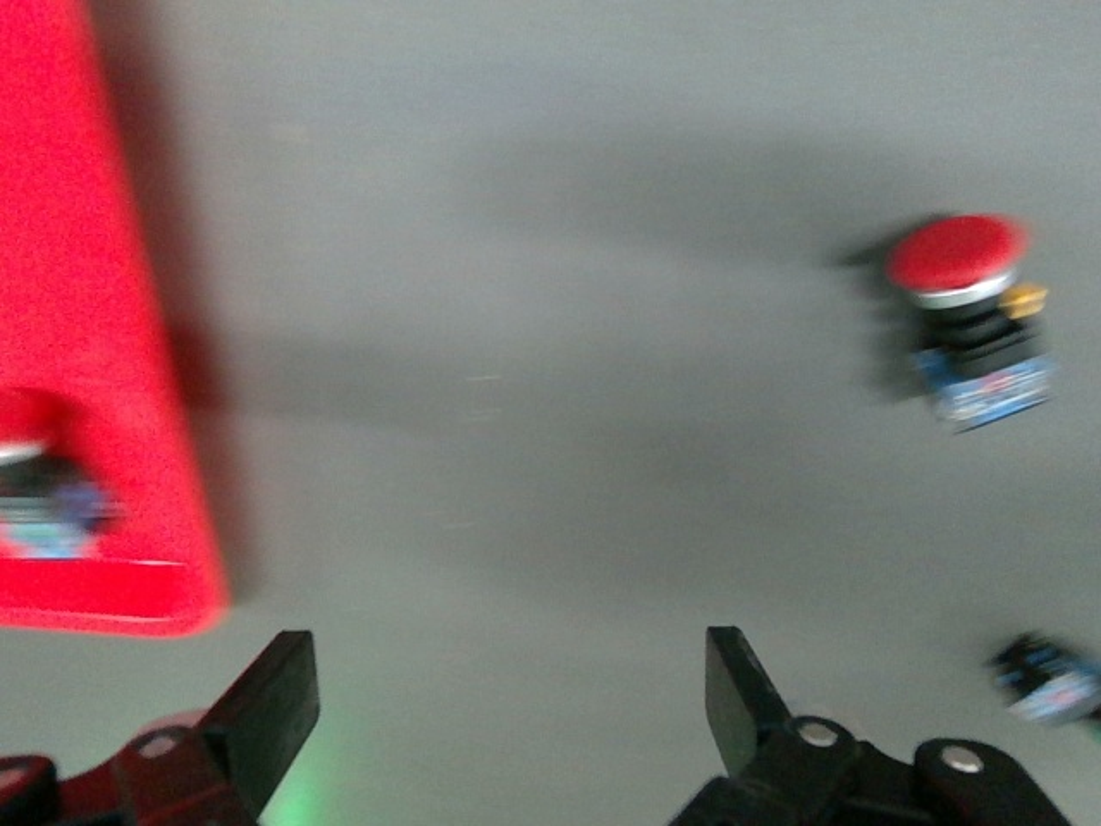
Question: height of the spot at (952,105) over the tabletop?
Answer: 0.0 cm

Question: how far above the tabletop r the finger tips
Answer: 14.4 cm

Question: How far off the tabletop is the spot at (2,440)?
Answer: 2.6 cm

